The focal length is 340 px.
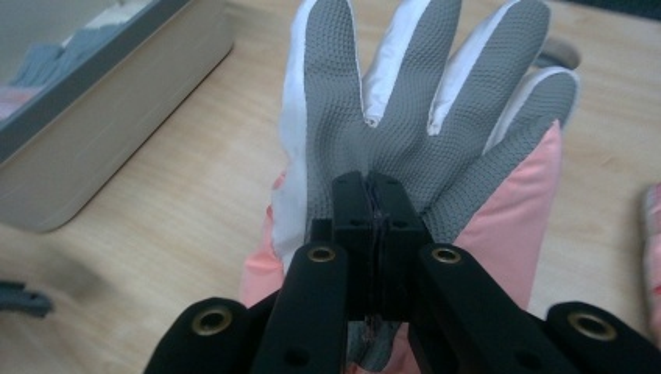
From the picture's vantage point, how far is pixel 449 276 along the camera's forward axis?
2.55 inches

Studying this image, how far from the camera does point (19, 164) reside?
20.1cm

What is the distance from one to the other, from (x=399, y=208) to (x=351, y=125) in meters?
0.050

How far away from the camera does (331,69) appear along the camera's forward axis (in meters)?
0.123

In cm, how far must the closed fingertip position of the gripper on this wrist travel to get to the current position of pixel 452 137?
4.9

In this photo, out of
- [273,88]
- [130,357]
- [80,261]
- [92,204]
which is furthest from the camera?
[273,88]

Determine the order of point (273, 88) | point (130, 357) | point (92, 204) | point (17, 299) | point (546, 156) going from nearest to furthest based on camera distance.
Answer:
point (546, 156), point (17, 299), point (130, 357), point (92, 204), point (273, 88)

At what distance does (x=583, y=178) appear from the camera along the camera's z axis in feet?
0.817

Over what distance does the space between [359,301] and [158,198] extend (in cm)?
22.7

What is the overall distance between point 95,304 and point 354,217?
0.226 metres

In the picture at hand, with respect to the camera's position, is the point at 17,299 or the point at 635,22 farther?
the point at 635,22

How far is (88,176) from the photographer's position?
24.8cm

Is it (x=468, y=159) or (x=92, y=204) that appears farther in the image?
(x=92, y=204)

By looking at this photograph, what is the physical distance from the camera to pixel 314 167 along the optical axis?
0.121 metres

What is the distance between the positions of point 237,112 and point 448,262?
26.6 centimetres

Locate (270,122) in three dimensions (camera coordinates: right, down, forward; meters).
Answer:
(-0.051, -0.055, 0.292)

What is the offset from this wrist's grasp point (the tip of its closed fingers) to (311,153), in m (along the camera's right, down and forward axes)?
(-0.016, -0.018, 0.009)

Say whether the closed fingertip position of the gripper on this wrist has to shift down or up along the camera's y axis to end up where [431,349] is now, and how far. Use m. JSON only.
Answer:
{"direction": "down", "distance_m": 0.027}

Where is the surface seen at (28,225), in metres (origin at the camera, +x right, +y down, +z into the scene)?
(-0.208, 0.027, 0.233)

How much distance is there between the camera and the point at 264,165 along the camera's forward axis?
270 millimetres

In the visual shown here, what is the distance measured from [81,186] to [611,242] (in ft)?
1.227

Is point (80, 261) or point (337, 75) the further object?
point (80, 261)

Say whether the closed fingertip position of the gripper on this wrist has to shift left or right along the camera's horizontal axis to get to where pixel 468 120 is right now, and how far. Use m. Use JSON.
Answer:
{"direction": "right", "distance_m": 0.044}

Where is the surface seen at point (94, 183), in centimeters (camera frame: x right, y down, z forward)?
(-17.9, -0.3, 25.6)

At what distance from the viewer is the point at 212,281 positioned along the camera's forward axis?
8.94 inches

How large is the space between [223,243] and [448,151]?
0.172m

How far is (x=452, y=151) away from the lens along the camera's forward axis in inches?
5.13
